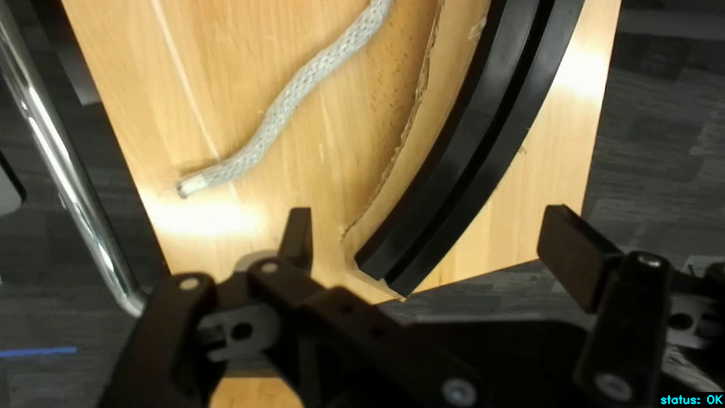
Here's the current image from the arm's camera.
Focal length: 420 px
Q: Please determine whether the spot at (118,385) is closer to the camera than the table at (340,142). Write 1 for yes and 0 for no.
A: 1
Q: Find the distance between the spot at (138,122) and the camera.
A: 13.3 inches
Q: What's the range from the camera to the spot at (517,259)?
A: 19.8 inches
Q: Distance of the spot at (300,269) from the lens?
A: 4.5 inches
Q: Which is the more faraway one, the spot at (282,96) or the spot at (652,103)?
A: the spot at (652,103)
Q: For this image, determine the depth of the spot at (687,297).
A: 4.4 inches
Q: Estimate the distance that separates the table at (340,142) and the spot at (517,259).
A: 10.7 inches
